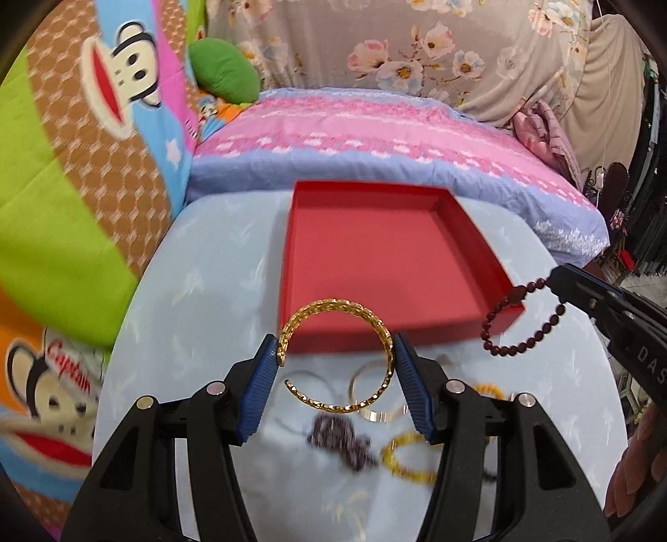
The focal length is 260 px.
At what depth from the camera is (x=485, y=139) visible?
2.507 feet

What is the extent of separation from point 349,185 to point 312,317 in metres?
0.206

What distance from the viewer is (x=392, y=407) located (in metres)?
0.196

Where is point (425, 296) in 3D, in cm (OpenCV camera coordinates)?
(10.4, 2.9, 27.8)

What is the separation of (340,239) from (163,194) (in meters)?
0.282

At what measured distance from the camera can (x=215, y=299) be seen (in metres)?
0.262

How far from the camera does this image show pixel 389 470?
0.513 ft

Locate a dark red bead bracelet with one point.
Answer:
(523, 319)

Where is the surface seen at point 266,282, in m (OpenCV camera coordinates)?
(-0.076, 0.013, 0.283)

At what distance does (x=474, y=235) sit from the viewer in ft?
0.996

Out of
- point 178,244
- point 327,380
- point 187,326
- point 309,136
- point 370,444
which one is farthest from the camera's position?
point 309,136

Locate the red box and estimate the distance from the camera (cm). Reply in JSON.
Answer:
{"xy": [388, 259], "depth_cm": 31.6}

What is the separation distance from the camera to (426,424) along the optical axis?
0.062 metres

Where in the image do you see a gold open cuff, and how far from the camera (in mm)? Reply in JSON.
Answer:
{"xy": [338, 355], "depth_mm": 229}

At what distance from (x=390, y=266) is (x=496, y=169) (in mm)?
477

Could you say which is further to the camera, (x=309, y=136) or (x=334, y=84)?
(x=334, y=84)

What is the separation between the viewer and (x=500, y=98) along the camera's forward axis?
828 mm

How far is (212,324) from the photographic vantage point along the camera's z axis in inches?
9.48

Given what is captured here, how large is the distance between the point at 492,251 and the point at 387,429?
0.229m

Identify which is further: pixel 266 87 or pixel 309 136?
pixel 266 87
